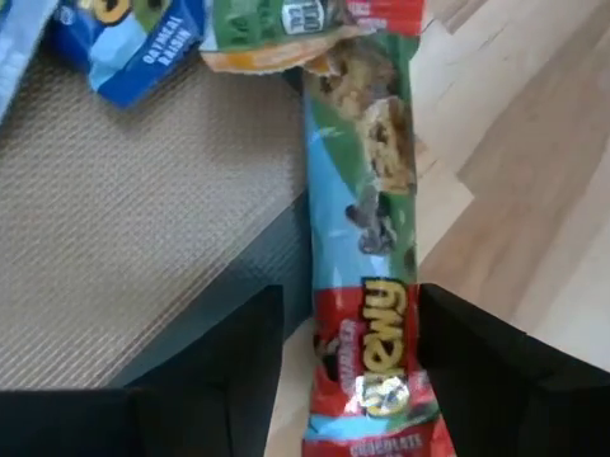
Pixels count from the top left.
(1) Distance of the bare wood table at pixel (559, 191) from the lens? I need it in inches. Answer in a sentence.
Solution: It's 5.8 inches away.
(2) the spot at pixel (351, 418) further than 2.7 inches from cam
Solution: Yes.
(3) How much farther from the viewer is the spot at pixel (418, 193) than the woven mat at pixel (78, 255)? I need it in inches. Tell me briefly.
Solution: Approximately 1.1 inches.
